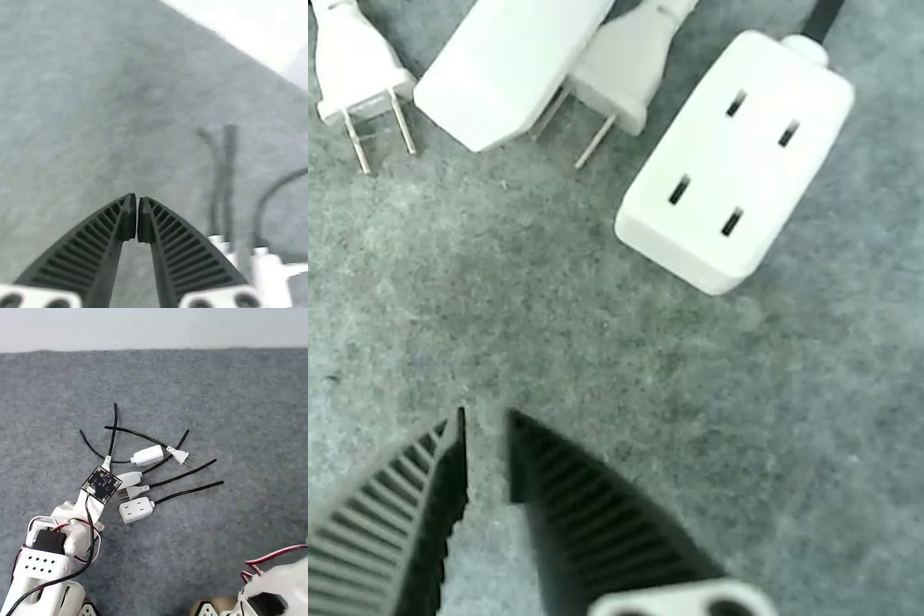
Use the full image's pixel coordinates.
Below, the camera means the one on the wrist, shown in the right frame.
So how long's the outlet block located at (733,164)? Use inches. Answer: The overall length of the outlet block located at (733,164) works out to 2 inches.
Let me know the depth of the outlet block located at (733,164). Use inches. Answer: The distance between the lens and the outlet block located at (733,164) is 4 inches.
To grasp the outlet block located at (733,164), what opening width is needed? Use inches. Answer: Measured across, the outlet block located at (733,164) comes to 1 inch.
